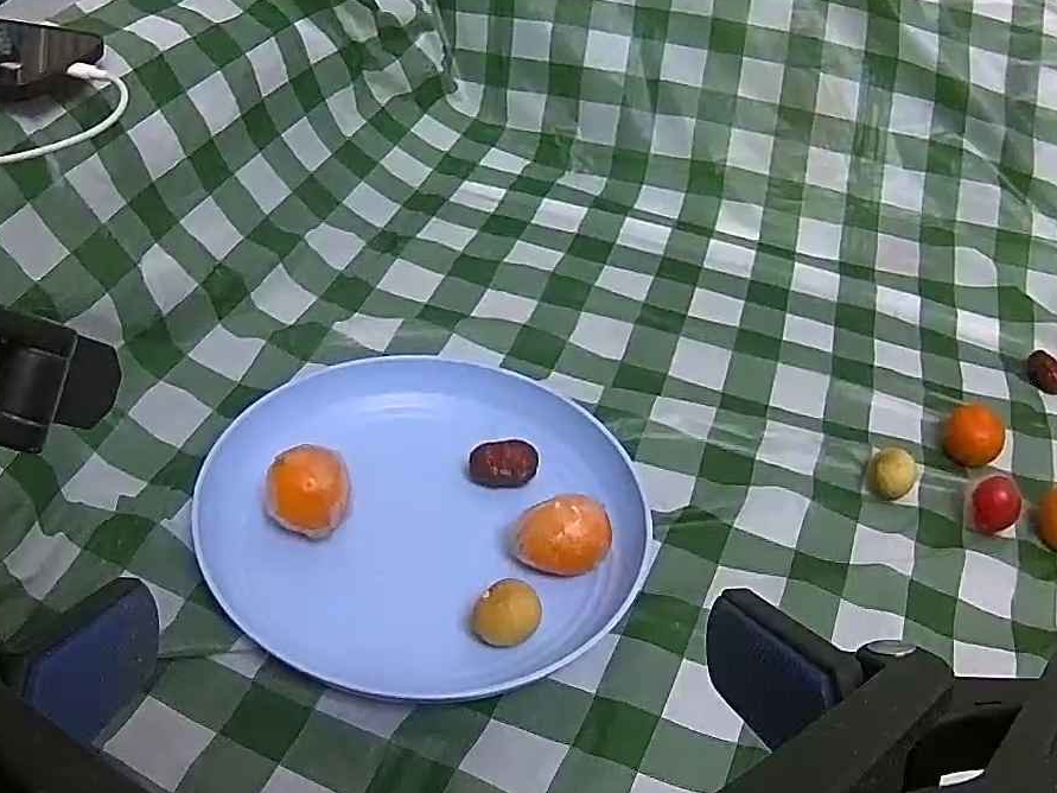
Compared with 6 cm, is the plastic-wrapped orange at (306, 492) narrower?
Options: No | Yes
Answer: Yes
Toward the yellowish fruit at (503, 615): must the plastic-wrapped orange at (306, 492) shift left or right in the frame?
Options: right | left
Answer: right
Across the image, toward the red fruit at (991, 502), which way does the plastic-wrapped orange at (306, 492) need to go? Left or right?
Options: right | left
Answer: right
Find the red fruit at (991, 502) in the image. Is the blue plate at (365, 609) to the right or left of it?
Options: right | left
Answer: left
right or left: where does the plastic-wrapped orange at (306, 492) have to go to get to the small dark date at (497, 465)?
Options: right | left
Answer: right
